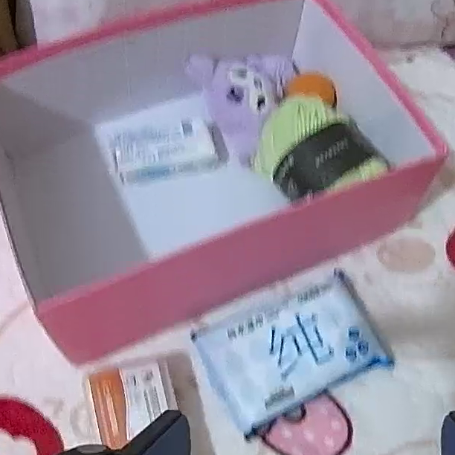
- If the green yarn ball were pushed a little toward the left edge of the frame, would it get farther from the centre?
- no
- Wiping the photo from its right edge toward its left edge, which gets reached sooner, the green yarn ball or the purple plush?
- the green yarn ball
